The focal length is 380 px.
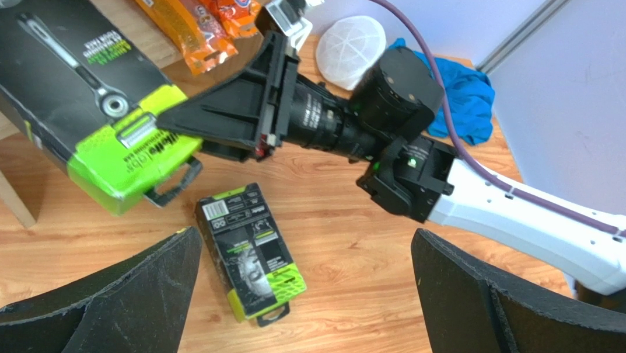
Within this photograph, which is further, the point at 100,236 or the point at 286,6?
the point at 100,236

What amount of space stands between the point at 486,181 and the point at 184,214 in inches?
16.82

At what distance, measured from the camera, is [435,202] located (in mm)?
362

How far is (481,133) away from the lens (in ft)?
2.94

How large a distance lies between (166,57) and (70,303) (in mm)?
419

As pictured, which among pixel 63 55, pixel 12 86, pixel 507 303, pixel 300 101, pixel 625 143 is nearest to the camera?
pixel 507 303

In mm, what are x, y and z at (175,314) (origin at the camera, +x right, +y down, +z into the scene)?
(-44, 44, 119)

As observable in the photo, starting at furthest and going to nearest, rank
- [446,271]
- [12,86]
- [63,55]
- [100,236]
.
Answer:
[100,236] → [63,55] → [12,86] → [446,271]

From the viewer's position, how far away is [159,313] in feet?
0.35

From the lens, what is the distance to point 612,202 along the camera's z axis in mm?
789

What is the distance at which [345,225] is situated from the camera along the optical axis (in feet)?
2.23

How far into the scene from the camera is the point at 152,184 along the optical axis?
0.933 ft

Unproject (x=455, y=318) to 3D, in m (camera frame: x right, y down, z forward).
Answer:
(0.040, 0.040, 0.105)

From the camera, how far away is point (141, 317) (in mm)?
95

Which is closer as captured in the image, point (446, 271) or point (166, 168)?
point (446, 271)

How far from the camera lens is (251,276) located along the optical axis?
524 millimetres

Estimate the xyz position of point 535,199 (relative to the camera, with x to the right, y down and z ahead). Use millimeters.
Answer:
(207, 21, 352)

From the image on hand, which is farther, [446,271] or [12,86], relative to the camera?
[12,86]

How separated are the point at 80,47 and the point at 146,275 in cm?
26.0

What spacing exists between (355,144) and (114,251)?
0.38 m

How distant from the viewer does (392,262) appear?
0.68 m

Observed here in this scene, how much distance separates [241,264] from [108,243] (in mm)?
189

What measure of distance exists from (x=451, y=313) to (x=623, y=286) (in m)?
0.33
